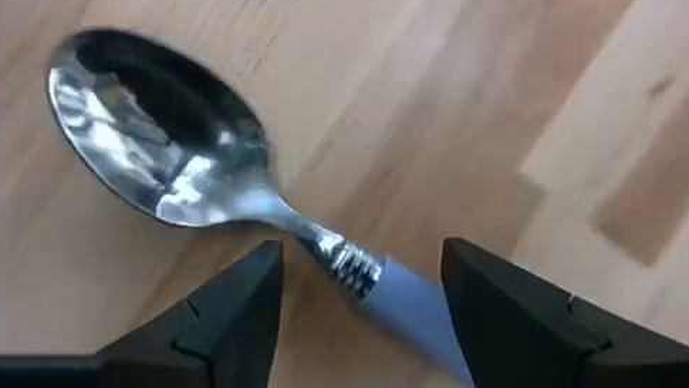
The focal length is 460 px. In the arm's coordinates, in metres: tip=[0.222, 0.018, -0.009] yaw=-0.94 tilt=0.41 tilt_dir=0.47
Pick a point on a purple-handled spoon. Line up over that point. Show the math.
Purple-handled spoon: pixel (210, 199)
Going straight down, the gripper lands at: (369, 261)
Gap right in the picture ≈ -0.037 m
Gap up in the picture ≈ 0.014 m
Picture right, in the arm's axes = (cos(yaw), sin(yaw)) = (cos(-0.94), sin(-0.94)) = (0.590, -0.808)
Picture up, in the arm's axes = (-sin(yaw), cos(yaw)) = (0.808, 0.590)
Move = gap right × picture right + gap up × picture up = -0.037 × (0.590, -0.808) + 0.014 × (0.808, 0.590) = (-0.011, 0.038) m
Target = tip + move = (0.222, 0.018) + (-0.011, 0.038) = (0.211, 0.056) m
Distance to move = √((-0.011)² + 0.038²) = 0.040 m
Lined up before the move (within 0.02 m)? 0.040 ≥ 0.02, so no
